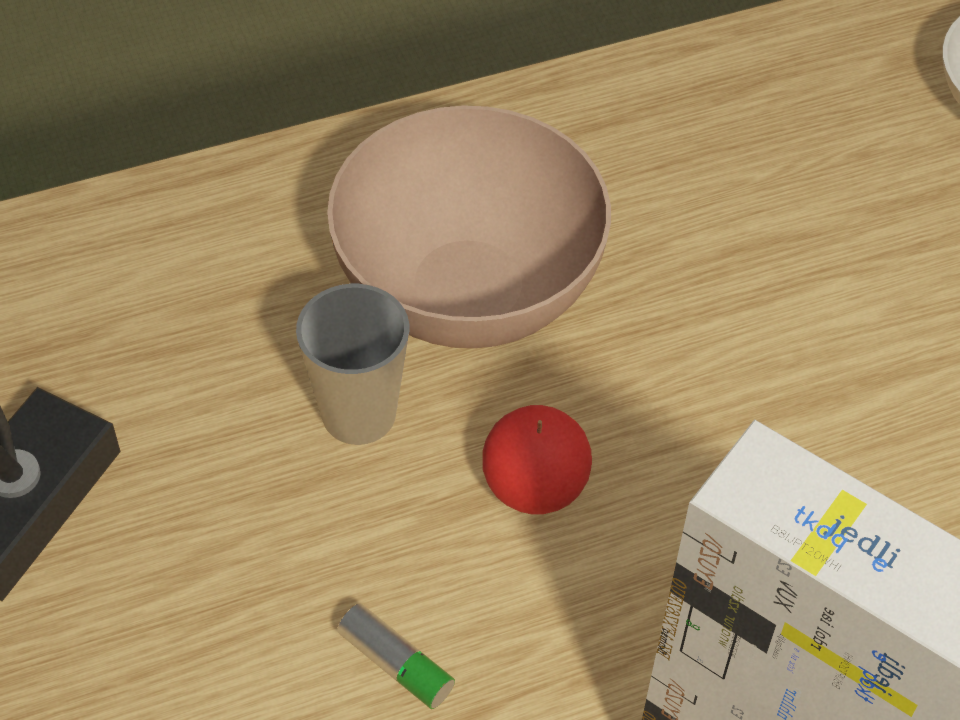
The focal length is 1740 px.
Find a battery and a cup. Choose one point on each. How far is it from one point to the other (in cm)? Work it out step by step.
Battery: pixel (396, 656), depth ~ 95.3 cm
Cup: pixel (354, 343), depth ~ 105.2 cm
Gap across the image ~ 17.5 cm
Depth gap = 105.2 - 95.3 = 9.9 cm
Total distance = sqrt(gap across the image**2 + depth gap**2) = sqrt(17.5**2 + 9.9**2) = 20.1 cm
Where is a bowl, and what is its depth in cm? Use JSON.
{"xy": [471, 222], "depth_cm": 115.3}
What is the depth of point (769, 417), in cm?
107.5
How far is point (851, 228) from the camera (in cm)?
116.5
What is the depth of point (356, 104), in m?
2.433
